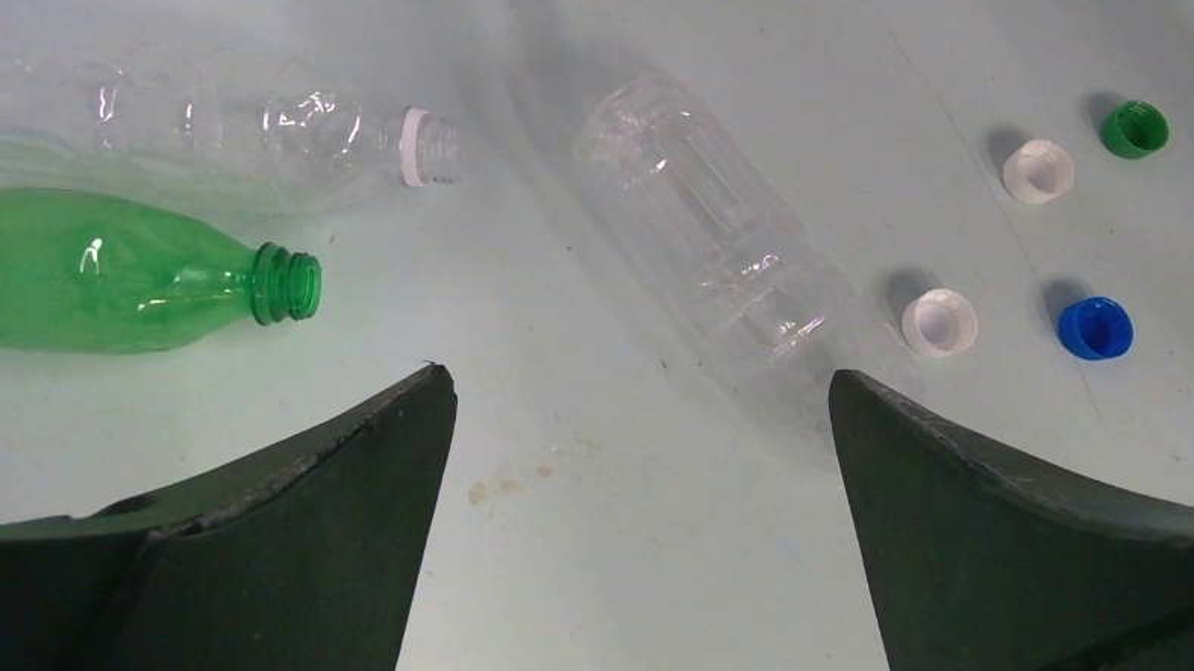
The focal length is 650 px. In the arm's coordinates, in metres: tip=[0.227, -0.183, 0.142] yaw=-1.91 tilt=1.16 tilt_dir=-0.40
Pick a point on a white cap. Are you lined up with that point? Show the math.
White cap: pixel (1037, 167)
Where the gripper would land, going straight down: (601, 436)
Gap right in the image ≈ 0.223 m
Gap up in the image ≈ 0.136 m
Image right, in the arm's axes = (cos(yaw), sin(yaw)) = (cos(-1.91), sin(-1.91)) = (-0.333, -0.943)
Image up, in the arm's axes = (-sin(yaw), cos(yaw)) = (0.943, -0.333)
Move = gap right × image right + gap up × image up = 0.223 × (-0.333, -0.943) + 0.136 × (0.943, -0.333) = (0.054, -0.256) m
Goal = tip + move = (0.227, -0.183) + (0.054, -0.256) = (0.281, -0.439) m
Length of the move = √(0.054² + (-0.256)²) = 0.262 m
Lined up (within 0.02 m)? 0.262 ≥ 0.02, so no
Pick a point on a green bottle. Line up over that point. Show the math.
Green bottle: pixel (126, 277)
Where the gripper would land, going straight down: (601, 436)
Gap right in the image ≈ -0.170 m
Gap up in the image ≈ 0.049 m
Image right, in the arm's axes = (cos(yaw), sin(yaw)) = (cos(-1.91), sin(-1.91)) = (-0.333, -0.943)
Image up, in the arm's axes = (-sin(yaw), cos(yaw)) = (0.943, -0.333)
Move = gap right × image right + gap up × image up = -0.170 × (-0.333, -0.943) + 0.049 × (0.943, -0.333) = (0.103, 0.144) m
Goal = tip + move = (0.227, -0.183) + (0.103, 0.144) = (0.330, -0.039) m
Length of the move = √(0.103² + 0.144²) = 0.177 m
Lined up before moving (within 0.02 m)? 0.177 ≥ 0.02, so no
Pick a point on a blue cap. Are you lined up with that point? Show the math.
Blue cap: pixel (1094, 329)
Where the gripper would land, going straight down: (601, 436)
Gap right in the image ≈ 0.242 m
Gap up in the image ≈ 0.051 m
Image right, in the arm's axes = (cos(yaw), sin(yaw)) = (cos(-1.91), sin(-1.91)) = (-0.333, -0.943)
Image up, in the arm's axes = (-sin(yaw), cos(yaw)) = (0.943, -0.333)
Move = gap right × image right + gap up × image up = 0.242 × (-0.333, -0.943) + 0.051 × (0.943, -0.333) = (-0.032, -0.245) m
Goal = tip + move = (0.227, -0.183) + (-0.032, -0.245) = (0.195, -0.428) m
Length of the move = √((-0.032)² + (-0.245)²) = 0.247 m
Lined up (within 0.02 m)? 0.247 ≥ 0.02, so no
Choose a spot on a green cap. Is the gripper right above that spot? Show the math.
Green cap: pixel (1135, 126)
Where the gripper would land, going straight down: (601, 436)
Gap right in the image ≈ 0.288 m
Gap up in the image ≈ 0.165 m
Image right, in the arm's axes = (cos(yaw), sin(yaw)) = (cos(-1.91), sin(-1.91)) = (-0.333, -0.943)
Image up, in the arm's axes = (-sin(yaw), cos(yaw)) = (0.943, -0.333)
Move = gap right × image right + gap up × image up = 0.288 × (-0.333, -0.943) + 0.165 × (0.943, -0.333) = (0.060, -0.327) m
Goal = tip + move = (0.227, -0.183) + (0.060, -0.327) = (0.287, -0.510) m
Length of the move = √(0.060² + (-0.327)²) = 0.332 m
Lined up (within 0.02 m)? 0.332 ≥ 0.02, so no
